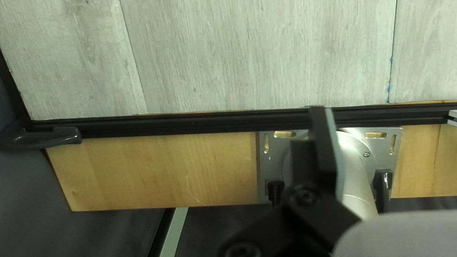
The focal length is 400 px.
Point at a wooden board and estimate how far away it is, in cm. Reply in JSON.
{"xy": [258, 2], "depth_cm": 44.5}
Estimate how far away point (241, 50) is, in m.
0.473
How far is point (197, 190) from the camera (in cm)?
58.2
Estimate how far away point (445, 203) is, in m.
0.615
